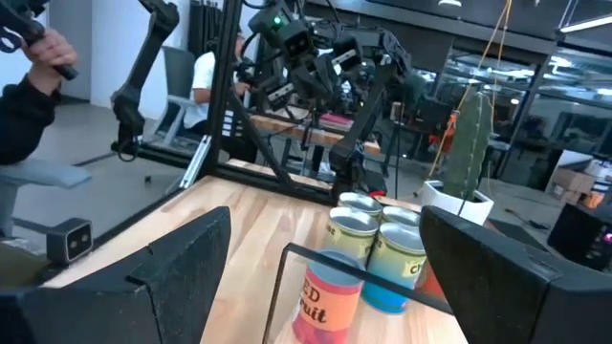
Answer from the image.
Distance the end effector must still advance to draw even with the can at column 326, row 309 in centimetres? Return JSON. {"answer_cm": 14}
